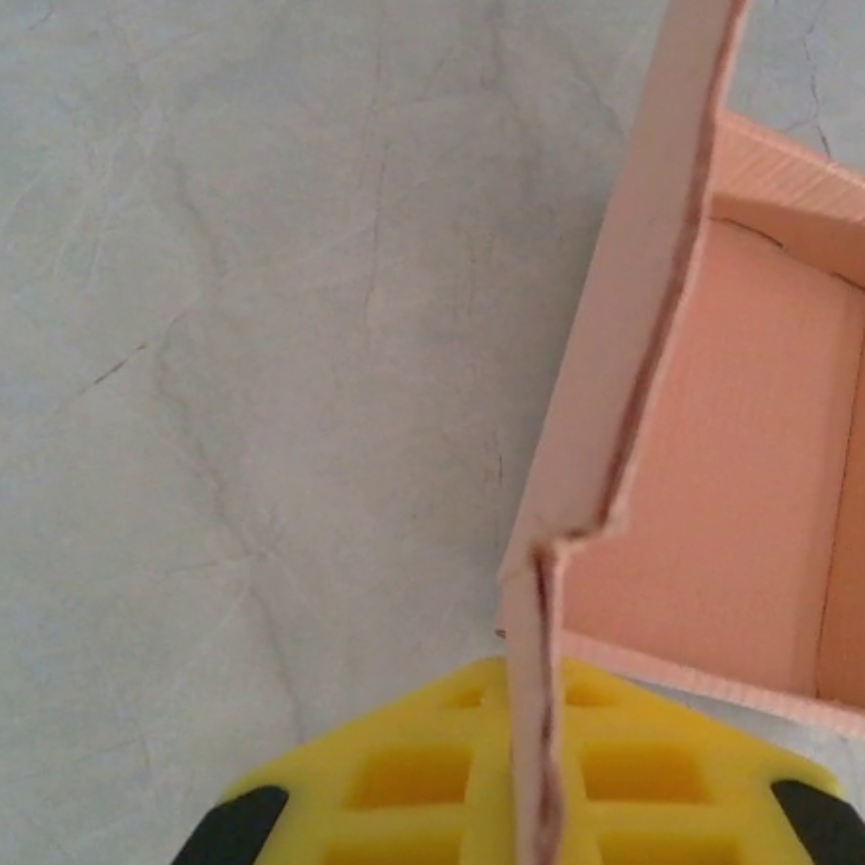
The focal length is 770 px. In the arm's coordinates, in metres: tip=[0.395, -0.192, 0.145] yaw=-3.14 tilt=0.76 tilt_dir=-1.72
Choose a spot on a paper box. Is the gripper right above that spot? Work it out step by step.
Paper box: pixel (733, 516)
Going straight down, the gripper lands at: (457, 671)
Error right in the picture ≈ 0.081 m
Error up in the picture ≈ 0.044 m
Picture right, in the arm's axes = (cos(yaw), sin(yaw)) = (cos(-3.14), sin(-3.14)) = (-1.000, -0.002)
Picture up, in the arm's axes = (-sin(yaw), cos(yaw)) = (0.002, -1.000)
Move = error right × picture right + error up × picture up = 0.081 × (-1.000, -0.002) + 0.044 × (0.002, -1.000) = (-0.081, -0.044) m
Target = tip + move = (0.395, -0.192) + (-0.081, -0.044) = (0.314, -0.236) m
Distance to move = √((-0.081)² + (-0.044)²) = 0.092 m
Lined up (within 0.02 m)? 0.092 ≥ 0.02, so no
